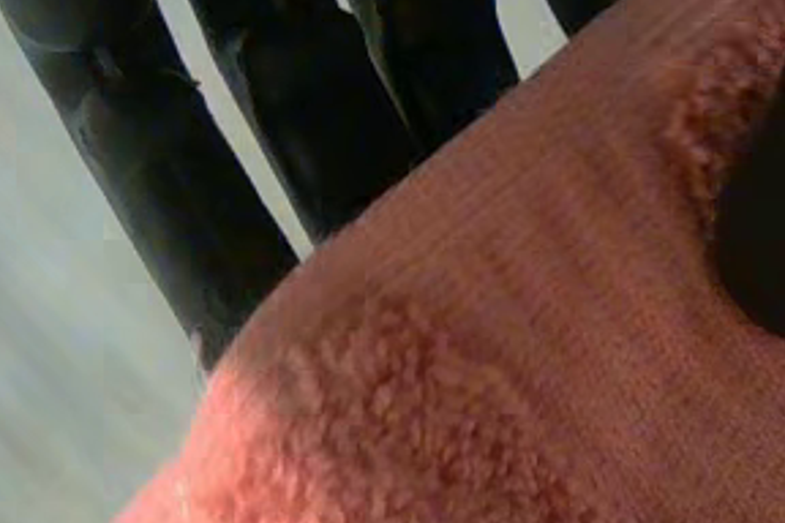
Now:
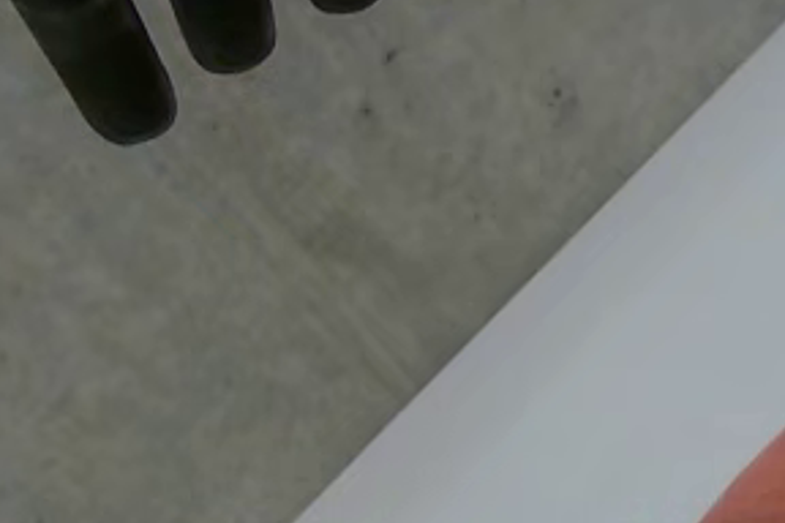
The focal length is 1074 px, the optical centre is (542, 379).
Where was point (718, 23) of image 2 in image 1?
out of view
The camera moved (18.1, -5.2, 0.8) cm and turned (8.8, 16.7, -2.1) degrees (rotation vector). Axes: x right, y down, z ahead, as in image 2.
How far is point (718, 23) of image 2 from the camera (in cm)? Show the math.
Same point in image 1: out of view, so can't triangulate
Depth: about 78.5 cm
